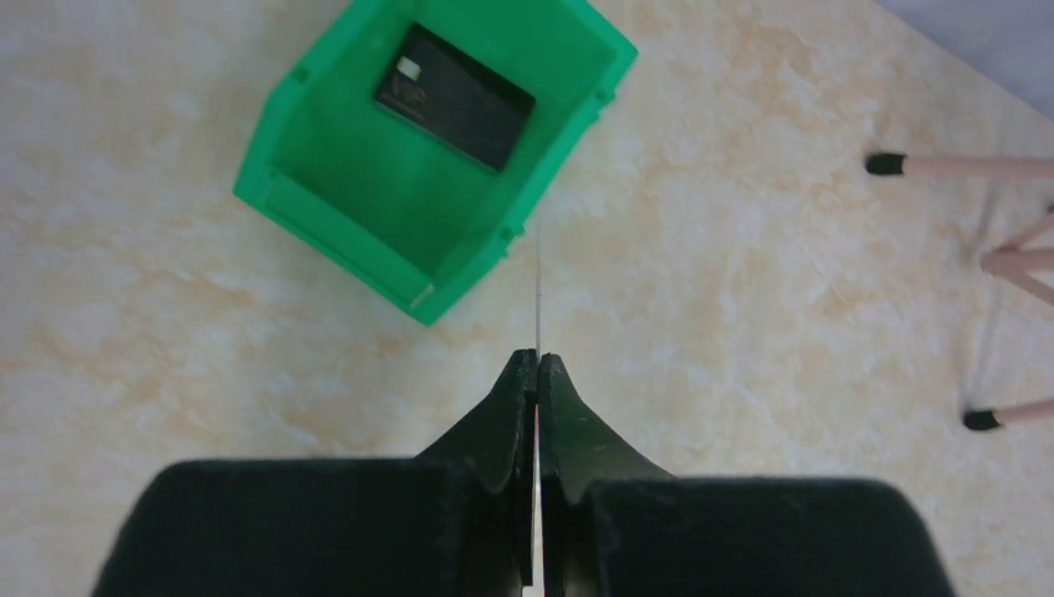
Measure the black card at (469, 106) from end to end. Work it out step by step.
Physical span ≈ 8.4 cm
Edge pixels: (394, 60), (519, 136)
Span in the image = √((519 - 394)² + (136 - 60)²) = 146 px
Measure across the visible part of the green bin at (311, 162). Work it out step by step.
Physical span ≈ 12.0 cm
Edge pixels: (320, 36), (545, 190)
Span in the image = √((545 - 320)² + (190 - 36)²) = 273 px
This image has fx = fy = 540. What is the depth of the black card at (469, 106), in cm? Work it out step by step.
Depth = focal length · physical span / span in the image = 540 · 8.4 / 146 = 31.1 cm
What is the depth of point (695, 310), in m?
0.388
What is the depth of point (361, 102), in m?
0.309
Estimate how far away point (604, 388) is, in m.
0.364
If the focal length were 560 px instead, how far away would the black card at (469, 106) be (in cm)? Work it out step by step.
Depth = focal length · physical span / span in the image = 560 · 8.4 / 146 = 32.2 cm
